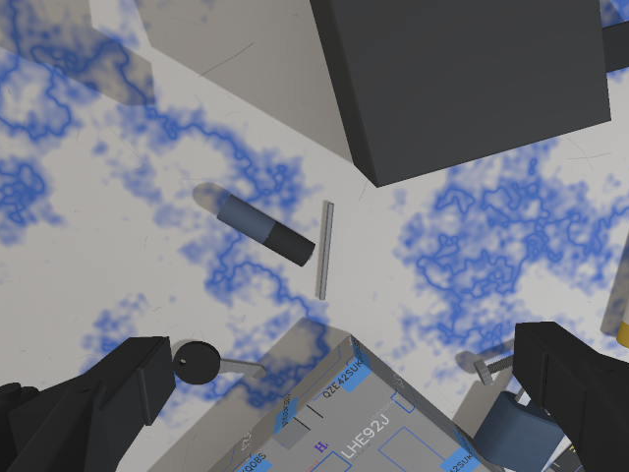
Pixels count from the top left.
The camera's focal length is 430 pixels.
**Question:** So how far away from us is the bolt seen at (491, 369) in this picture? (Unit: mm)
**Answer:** 246

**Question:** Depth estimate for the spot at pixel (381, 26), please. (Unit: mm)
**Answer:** 131

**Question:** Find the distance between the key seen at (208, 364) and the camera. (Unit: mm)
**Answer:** 249

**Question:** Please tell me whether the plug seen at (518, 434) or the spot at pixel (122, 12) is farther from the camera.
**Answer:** plug seen at (518, 434)

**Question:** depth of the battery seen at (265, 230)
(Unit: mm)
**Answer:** 219

